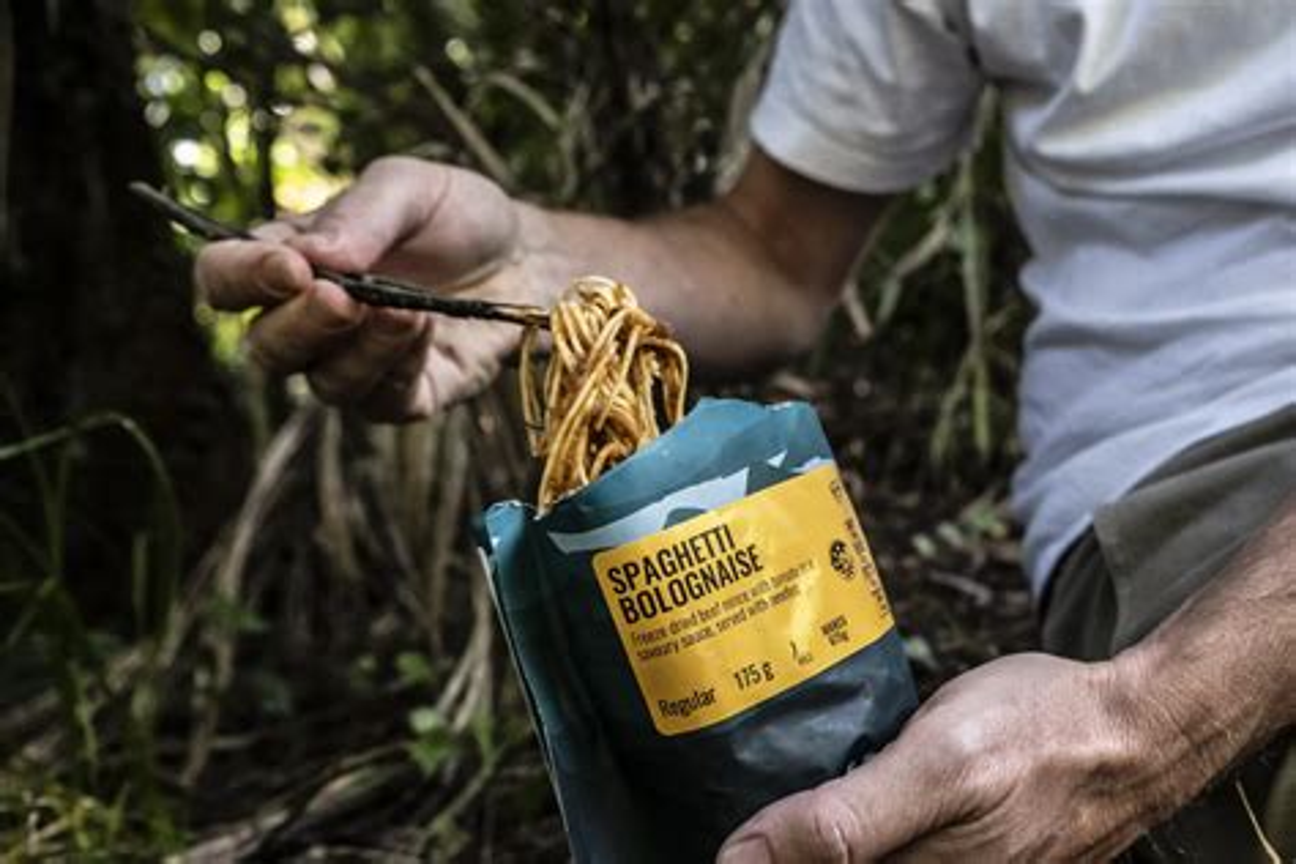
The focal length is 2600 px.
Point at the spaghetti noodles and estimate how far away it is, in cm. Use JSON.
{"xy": [597, 384], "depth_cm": 98.4}
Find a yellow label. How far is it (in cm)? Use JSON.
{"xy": [745, 600], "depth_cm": 94.6}
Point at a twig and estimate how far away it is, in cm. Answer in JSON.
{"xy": [351, 282], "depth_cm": 109.0}
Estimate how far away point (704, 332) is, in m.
1.346
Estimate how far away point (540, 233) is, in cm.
127.5
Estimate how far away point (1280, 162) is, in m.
1.151
